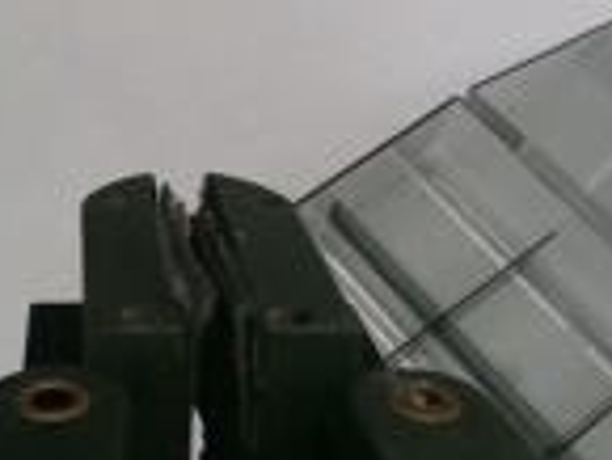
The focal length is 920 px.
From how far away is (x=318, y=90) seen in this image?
426 millimetres

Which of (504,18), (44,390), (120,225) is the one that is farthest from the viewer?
(504,18)

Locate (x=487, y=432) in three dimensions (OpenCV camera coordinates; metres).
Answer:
(0.013, 0.015, 0.071)

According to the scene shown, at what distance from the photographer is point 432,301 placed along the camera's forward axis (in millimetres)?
380

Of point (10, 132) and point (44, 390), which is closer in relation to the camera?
point (44, 390)

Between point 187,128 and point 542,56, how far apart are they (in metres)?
0.153

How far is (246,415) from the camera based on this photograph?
0.264 ft

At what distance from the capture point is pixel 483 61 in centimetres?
44.9

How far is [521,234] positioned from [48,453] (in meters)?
0.349

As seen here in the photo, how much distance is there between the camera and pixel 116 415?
6.9cm

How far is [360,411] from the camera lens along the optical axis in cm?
7.3

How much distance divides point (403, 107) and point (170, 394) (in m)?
0.363

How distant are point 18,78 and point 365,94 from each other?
6.21 inches

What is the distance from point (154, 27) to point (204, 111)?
0.175 feet

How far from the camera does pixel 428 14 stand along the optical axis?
45.7cm

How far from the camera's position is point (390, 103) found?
43.0 centimetres

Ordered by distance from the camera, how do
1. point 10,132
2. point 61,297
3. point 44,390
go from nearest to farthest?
point 44,390
point 61,297
point 10,132

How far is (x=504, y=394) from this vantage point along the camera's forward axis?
0.369 m

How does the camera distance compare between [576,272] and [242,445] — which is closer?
[242,445]

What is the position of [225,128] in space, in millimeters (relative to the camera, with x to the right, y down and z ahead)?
(-36, -45, 409)

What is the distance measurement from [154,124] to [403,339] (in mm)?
139

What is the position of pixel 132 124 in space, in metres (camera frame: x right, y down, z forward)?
(-0.077, -0.047, 0.402)
